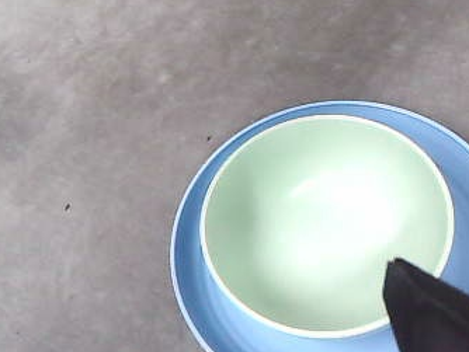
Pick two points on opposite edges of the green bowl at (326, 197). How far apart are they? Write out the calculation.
Real size ≈ 13.8 cm
Opposite edges: (237, 302), (415, 143)
Size in pixels = sqrt((415 - 237)^2 + (302 - 143)^2) = 239 px
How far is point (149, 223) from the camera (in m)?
0.454
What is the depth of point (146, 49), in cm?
55.8
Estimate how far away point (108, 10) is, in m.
0.608
